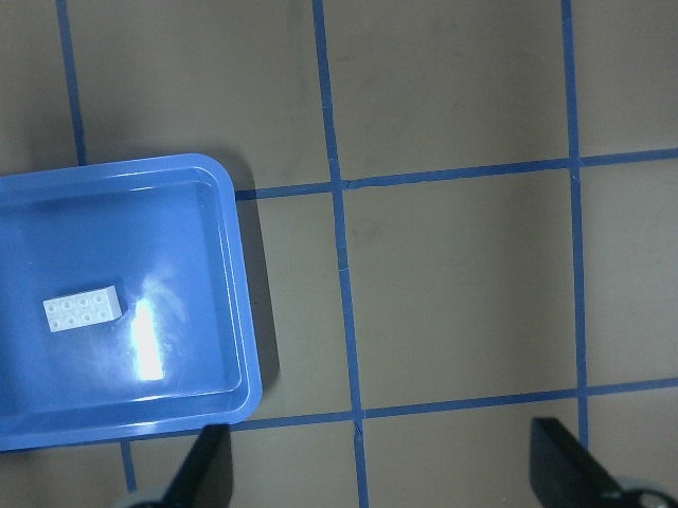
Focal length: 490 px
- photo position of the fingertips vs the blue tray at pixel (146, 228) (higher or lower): lower
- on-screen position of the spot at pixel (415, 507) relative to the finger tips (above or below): below
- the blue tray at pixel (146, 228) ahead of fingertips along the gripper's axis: 0.339 m
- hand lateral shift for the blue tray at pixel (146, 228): 0.207 m left
